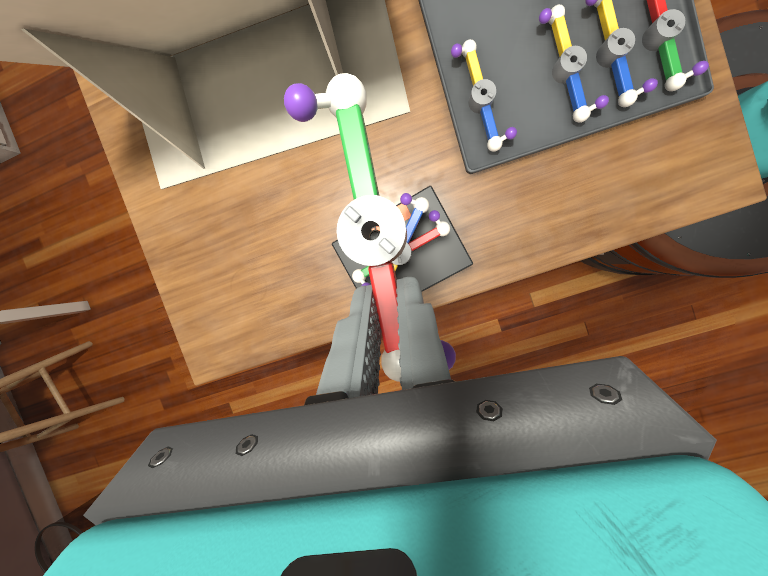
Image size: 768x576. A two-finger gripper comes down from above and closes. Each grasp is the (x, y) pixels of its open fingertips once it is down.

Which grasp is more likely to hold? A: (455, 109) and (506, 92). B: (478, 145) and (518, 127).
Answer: A

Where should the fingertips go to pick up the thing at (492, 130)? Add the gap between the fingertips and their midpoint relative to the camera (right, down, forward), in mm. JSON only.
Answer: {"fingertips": [[462, 110], [499, 91]], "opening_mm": 55, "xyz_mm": [136, -262, 407]}

